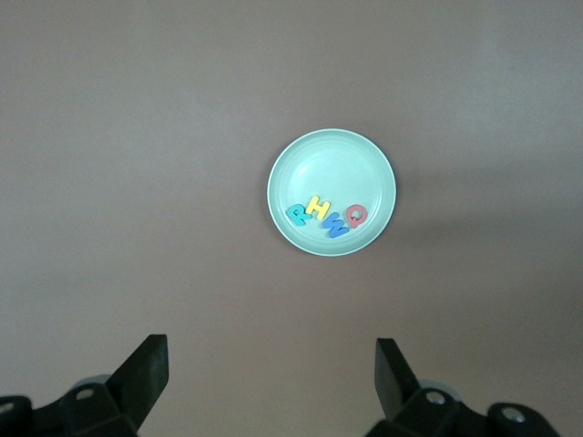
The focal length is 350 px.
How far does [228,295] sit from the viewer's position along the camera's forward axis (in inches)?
24.21

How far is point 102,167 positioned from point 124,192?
5.4cm

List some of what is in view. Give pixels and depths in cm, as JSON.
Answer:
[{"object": "mint plate", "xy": [332, 164], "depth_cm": 56.4}]

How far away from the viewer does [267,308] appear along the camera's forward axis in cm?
61.7

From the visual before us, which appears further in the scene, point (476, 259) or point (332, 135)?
point (476, 259)

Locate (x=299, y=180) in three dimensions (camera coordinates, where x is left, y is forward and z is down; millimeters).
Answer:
(-8, 570, -67)

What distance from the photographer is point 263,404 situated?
2.136 ft

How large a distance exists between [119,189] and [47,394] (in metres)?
0.43

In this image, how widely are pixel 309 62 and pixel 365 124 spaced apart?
0.13m

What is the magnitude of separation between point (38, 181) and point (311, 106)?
1.550 ft

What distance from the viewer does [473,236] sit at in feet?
1.90

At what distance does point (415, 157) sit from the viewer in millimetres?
561

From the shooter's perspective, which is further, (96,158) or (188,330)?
(188,330)

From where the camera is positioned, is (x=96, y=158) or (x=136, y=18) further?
(x=96, y=158)

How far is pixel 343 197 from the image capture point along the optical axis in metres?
0.57

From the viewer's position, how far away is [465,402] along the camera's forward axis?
2.086ft

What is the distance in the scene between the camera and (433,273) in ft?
1.95

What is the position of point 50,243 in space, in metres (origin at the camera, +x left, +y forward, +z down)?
(0.424, 0.609, 0.037)
